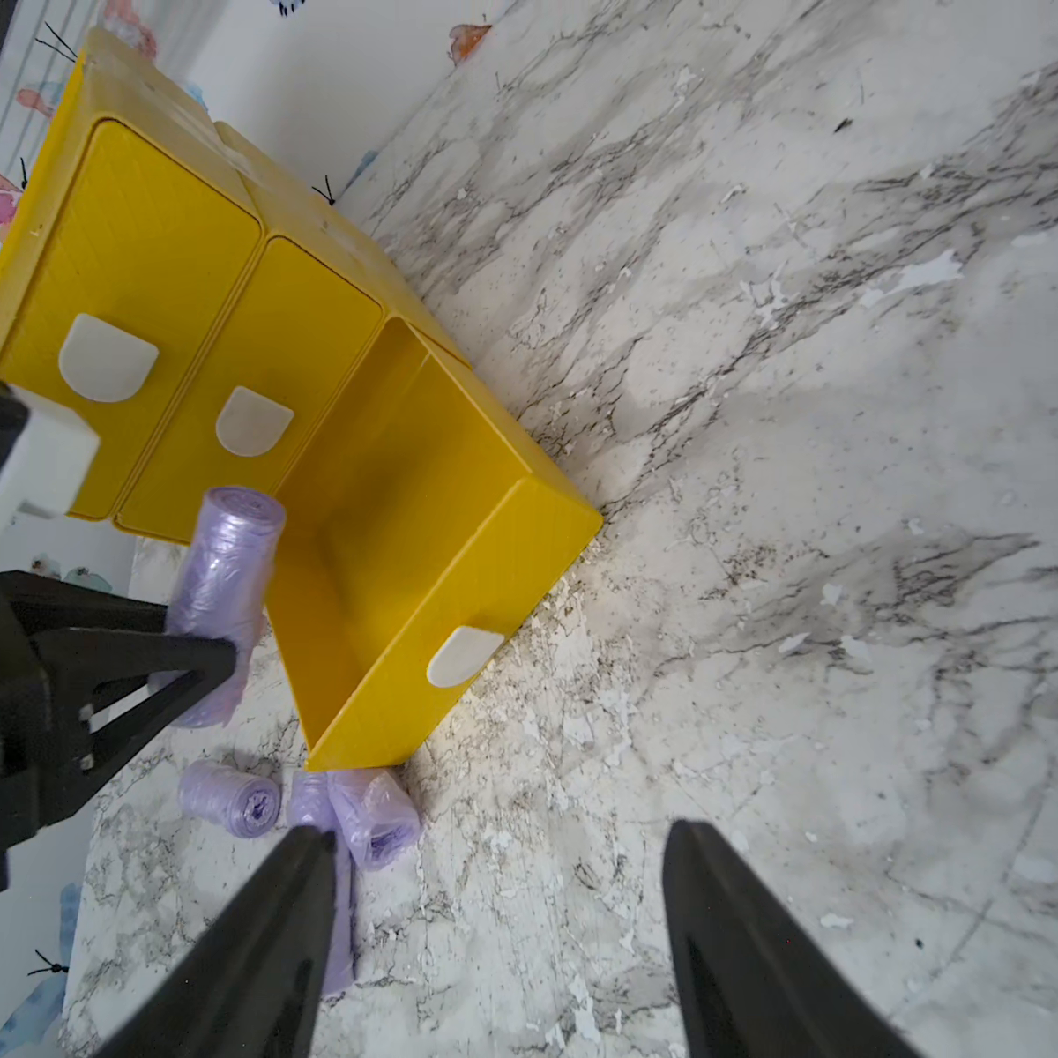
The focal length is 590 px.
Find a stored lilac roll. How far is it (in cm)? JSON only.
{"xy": [376, 809], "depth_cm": 30.5}
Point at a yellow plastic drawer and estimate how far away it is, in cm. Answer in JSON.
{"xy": [299, 328], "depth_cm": 31.5}
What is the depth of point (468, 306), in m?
0.416
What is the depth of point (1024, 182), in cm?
21.3
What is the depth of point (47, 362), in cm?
27.2
